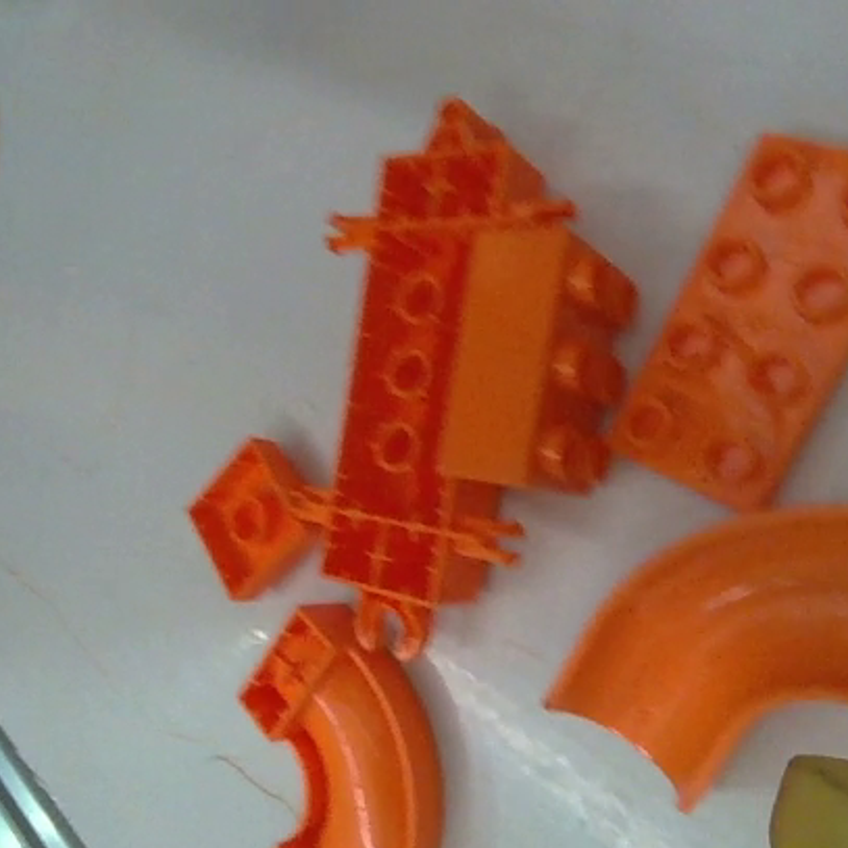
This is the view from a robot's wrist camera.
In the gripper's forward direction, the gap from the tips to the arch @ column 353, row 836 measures 6.6 cm.
